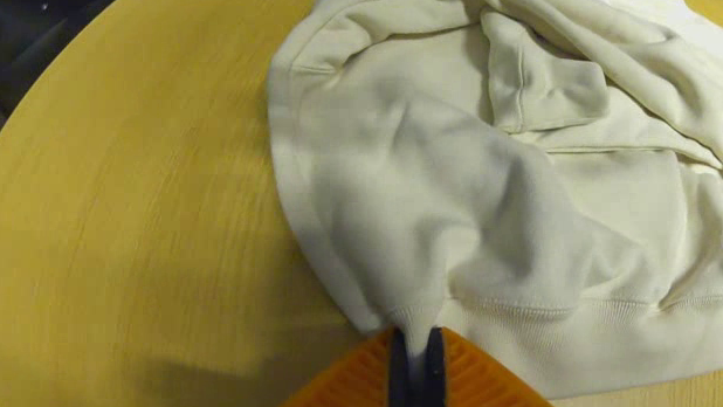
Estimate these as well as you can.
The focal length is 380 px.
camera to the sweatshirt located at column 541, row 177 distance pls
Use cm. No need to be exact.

I'd estimate 15 centimetres.

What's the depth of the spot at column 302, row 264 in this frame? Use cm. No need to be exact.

Its depth is about 17 centimetres.

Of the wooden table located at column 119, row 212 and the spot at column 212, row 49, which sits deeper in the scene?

The spot at column 212, row 49, it's more distant.

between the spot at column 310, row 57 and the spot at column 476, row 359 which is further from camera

Probably the spot at column 310, row 57.

